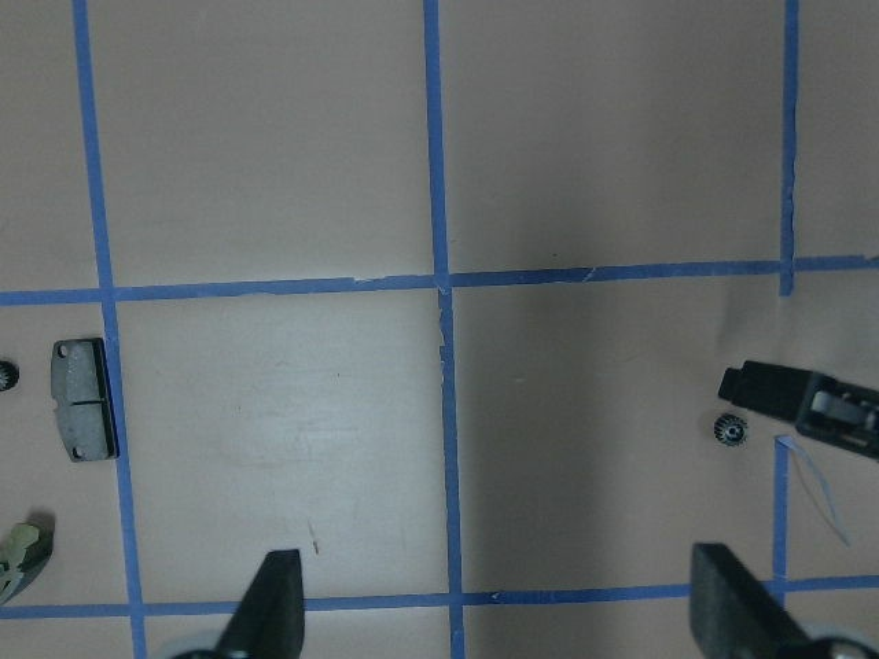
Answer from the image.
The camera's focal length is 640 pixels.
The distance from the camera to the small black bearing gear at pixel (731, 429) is 45.8 cm.
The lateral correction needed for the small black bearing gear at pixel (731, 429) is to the right.
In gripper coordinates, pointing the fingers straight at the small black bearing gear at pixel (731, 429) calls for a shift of 19.3 cm to the right and 4.6 cm down.
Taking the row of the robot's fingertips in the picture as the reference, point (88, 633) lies below it.
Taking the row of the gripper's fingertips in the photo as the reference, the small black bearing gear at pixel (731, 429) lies above it.
